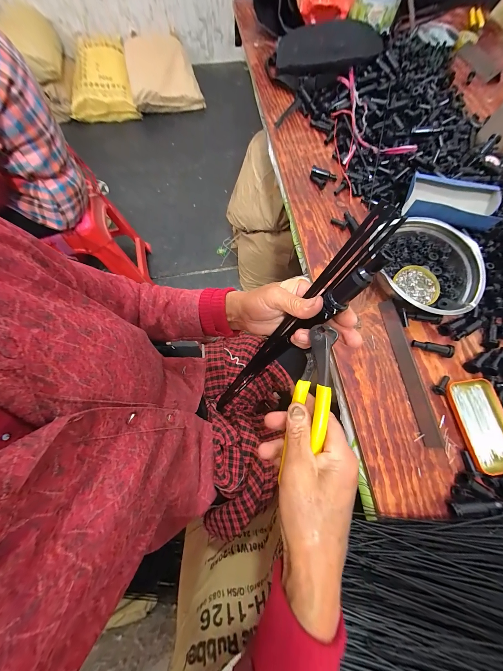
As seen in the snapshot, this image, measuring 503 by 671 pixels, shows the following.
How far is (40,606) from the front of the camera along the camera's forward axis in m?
0.13

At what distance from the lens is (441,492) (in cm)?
37.3

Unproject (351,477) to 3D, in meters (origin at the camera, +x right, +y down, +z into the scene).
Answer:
(0.079, 0.112, 0.182)

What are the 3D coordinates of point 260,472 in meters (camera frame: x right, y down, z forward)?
(0.018, 0.283, 0.477)

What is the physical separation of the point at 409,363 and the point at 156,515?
1.502 feet

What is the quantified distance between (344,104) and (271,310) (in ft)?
2.42

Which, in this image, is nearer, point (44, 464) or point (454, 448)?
point (44, 464)

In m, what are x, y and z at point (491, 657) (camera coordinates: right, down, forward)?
(0.295, 0.396, 0.285)

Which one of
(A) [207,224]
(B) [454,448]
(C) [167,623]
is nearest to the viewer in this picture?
(B) [454,448]

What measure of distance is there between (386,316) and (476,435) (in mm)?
250

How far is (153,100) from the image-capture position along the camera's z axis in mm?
1958

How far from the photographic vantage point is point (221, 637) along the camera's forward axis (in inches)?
19.63

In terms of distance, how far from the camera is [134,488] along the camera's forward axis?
0.667 feet

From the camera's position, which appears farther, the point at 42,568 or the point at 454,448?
the point at 454,448

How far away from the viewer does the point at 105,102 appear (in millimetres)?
1868

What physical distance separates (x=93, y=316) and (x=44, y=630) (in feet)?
0.69

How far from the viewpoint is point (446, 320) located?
46.1 centimetres

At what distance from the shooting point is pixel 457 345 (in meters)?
0.45

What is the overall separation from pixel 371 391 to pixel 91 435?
0.42 meters

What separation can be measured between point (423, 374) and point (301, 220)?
416 millimetres

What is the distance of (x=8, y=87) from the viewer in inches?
22.29

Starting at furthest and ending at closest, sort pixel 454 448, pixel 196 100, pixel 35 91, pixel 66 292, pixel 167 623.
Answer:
pixel 196 100 > pixel 167 623 > pixel 35 91 > pixel 454 448 > pixel 66 292
